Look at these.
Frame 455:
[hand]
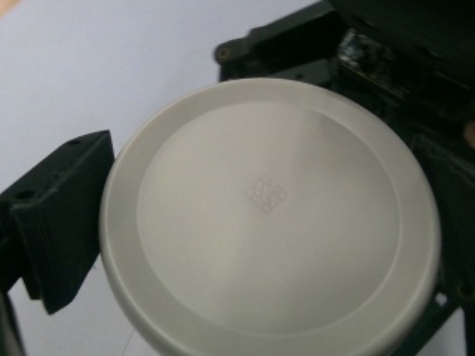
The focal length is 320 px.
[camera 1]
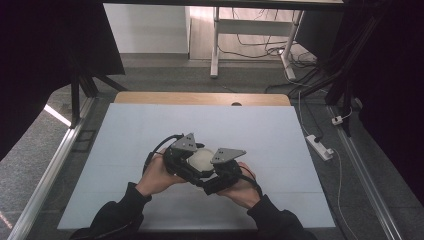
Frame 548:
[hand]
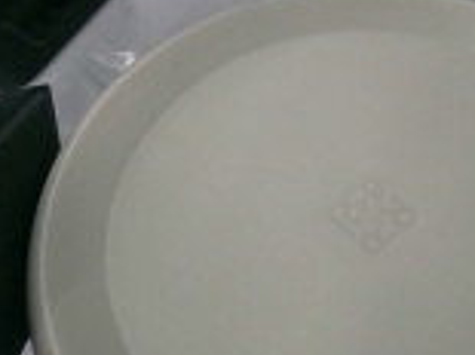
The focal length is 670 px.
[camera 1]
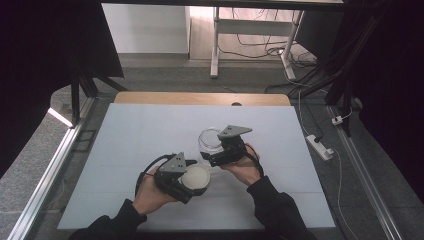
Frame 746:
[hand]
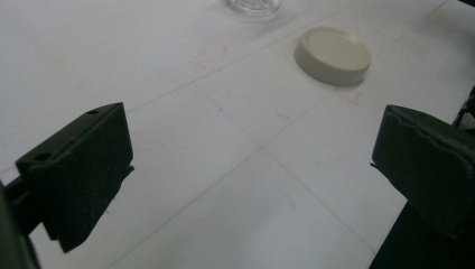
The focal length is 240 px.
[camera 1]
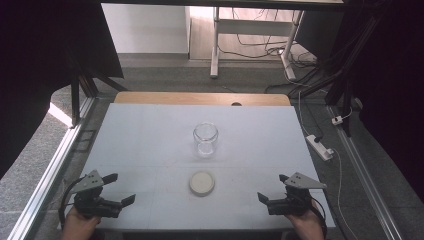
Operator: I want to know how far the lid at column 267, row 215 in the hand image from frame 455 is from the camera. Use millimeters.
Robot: 80 mm
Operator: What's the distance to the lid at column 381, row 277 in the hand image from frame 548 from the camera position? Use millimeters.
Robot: 78 mm
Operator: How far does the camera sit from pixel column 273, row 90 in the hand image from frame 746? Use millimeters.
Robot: 243 mm
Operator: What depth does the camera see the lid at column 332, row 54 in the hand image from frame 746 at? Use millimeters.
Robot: 262 mm
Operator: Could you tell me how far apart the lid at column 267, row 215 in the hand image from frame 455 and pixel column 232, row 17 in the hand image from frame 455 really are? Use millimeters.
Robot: 363 mm
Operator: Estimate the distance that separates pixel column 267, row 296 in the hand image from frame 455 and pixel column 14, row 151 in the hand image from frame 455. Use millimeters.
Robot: 283 mm
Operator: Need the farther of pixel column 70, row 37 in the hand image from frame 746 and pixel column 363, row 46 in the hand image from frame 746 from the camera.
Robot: pixel column 363, row 46 in the hand image from frame 746
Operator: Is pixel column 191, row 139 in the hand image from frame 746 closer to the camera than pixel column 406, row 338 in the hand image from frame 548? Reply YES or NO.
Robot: NO
